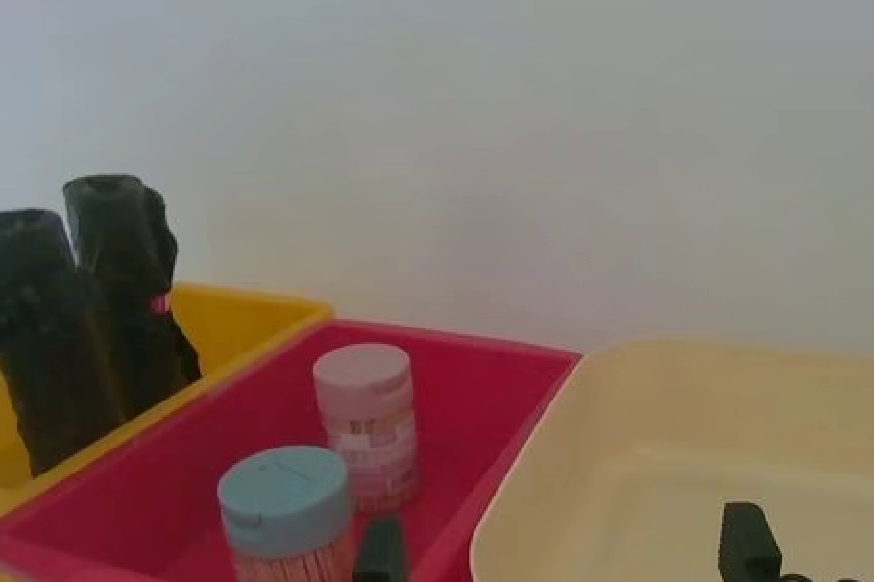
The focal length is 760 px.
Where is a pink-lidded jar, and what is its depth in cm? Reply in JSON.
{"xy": [365, 387], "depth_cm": 37.0}
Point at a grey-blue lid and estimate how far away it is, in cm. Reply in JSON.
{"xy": [285, 498], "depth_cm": 28.4}
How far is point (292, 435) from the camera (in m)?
0.449
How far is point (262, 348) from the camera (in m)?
0.438
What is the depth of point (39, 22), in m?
0.571
